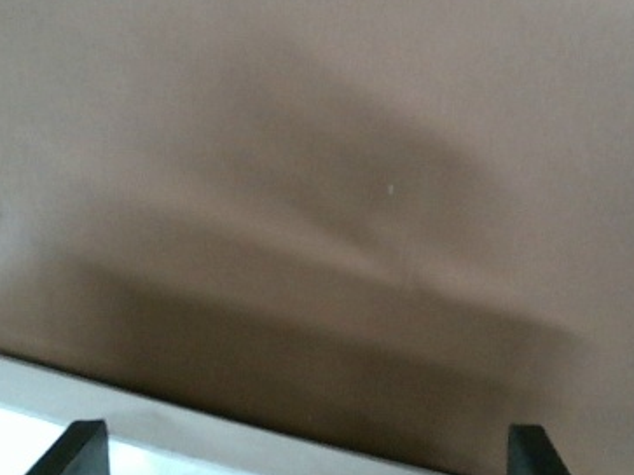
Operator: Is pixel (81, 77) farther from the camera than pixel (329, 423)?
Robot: No.
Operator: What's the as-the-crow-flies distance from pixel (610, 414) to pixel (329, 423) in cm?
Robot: 10.2
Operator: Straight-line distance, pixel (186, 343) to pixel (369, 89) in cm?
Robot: 12.5
